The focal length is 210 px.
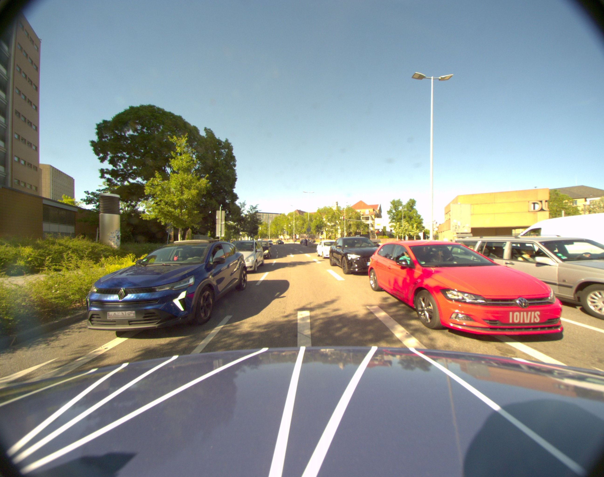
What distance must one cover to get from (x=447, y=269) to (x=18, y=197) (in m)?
26.2

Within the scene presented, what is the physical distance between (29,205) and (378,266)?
25.6 meters

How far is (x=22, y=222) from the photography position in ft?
51.3

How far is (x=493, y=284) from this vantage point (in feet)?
10.8

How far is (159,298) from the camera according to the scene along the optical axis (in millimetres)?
3332

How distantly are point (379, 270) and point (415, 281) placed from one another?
5.29 ft

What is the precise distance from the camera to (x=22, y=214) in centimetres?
1560

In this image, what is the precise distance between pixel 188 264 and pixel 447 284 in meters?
5.73

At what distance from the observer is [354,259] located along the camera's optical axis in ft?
27.9

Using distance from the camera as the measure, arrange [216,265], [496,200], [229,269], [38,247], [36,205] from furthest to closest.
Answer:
[496,200], [36,205], [38,247], [229,269], [216,265]

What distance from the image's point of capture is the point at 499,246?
5.52m

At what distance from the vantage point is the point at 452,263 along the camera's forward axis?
16.2 ft

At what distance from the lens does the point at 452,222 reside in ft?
38.2

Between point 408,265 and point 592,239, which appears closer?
point 408,265

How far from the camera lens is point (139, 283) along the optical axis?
354cm

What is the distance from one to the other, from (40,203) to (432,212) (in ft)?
99.5

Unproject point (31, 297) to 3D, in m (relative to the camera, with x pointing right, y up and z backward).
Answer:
(-5.60, -1.17, -4.36)

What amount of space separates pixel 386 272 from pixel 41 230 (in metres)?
26.8

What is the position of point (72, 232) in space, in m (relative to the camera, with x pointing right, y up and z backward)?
(-24.36, 0.85, -22.39)

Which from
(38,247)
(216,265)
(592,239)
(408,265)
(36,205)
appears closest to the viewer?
(216,265)

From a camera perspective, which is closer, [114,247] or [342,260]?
[342,260]

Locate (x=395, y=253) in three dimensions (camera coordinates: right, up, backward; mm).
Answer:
(2149, -302, -4950)

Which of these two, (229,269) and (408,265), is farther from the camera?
(229,269)
